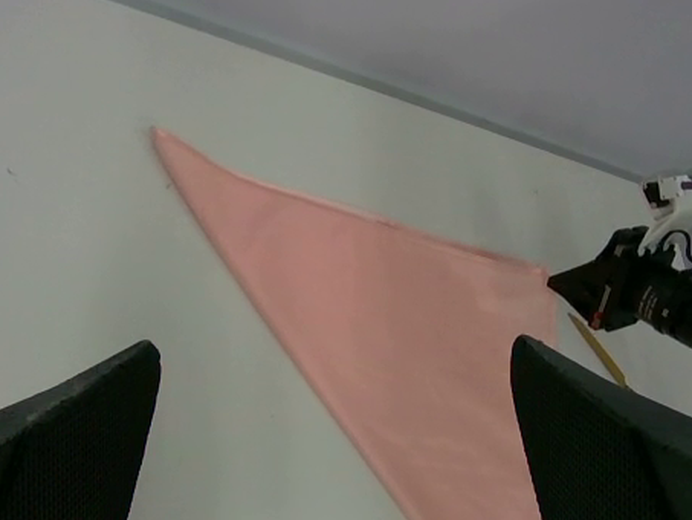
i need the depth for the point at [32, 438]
0.085 m
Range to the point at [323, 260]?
0.608 m
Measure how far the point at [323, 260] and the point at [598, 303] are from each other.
0.282 m
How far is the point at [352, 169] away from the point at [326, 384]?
0.252 m
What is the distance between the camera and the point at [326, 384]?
0.553 m
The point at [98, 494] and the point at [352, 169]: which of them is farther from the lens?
the point at [352, 169]
